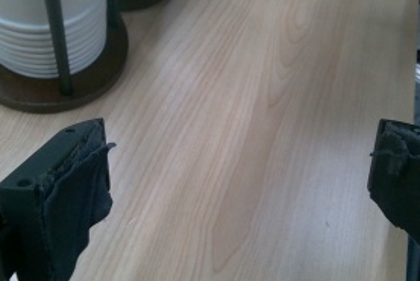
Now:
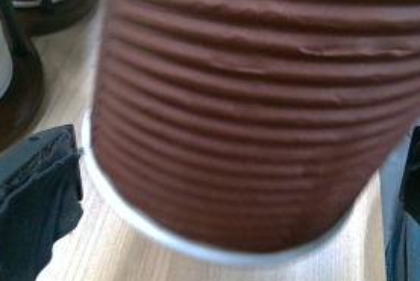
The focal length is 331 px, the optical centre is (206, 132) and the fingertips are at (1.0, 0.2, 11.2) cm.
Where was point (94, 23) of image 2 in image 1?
[169, 7]
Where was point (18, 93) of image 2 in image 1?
[112, 55]
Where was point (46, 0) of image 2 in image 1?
out of view
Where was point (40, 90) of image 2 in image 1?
[125, 56]
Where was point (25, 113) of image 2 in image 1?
[113, 73]
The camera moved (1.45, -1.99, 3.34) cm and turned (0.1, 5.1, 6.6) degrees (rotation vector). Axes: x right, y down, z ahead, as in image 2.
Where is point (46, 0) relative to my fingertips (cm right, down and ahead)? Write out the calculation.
Same point in image 1: out of view, so can't triangulate
Depth by eye ≈ 20.7 cm
Right of the camera = (x - centre x) * depth / focal length = (46 - 206) * 20.7 / 331 = -10.0 cm
Down from the camera = (y - centre y) * depth / focal length = (0 - 132) * 20.7 / 331 = -8.3 cm
Offset = (right, down, depth) - fingertips = (-10.0, -8.3, 20.7) - (1.0, 0.2, 11.2) = (-11.0, -8.5, 9.5) cm
Between the fingers? no
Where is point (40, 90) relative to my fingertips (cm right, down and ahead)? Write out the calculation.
Same point in image 1: (125, 56)
Lens distortion: small
Without the rotation = (125, 56) rotated by (-0.1, -5.1, -6.6) degrees = (85, 66)
Disparity in x = 85 - 40 = 45 px
Pixels from centre = 85 - 206 = -121 px
Depth = (focal length * move right - pixels from centre * move ahead) / disparity = (331 * 1.45 - (-121) * 3.34) / 45 = (479.95 - (-404.14)) / 45 = 884.09 / 45 = 19.6 cm
Right of the camera = (x - centre x) * depth / focal length = (40 - 206) * 19.6 / 331 = -9.8 cm
Down from the camera = (y - centre y) * depth / focal length = (90 - 132) * 19.6 / 331 = -2.5 cm
Offset = (right, down, depth) - fingertips = (-9.8, -2.5, 19.6) - (1.0, 0.2, 11.2) = (-10.8, -2.7, 8.4) cm
Between the fingers? no
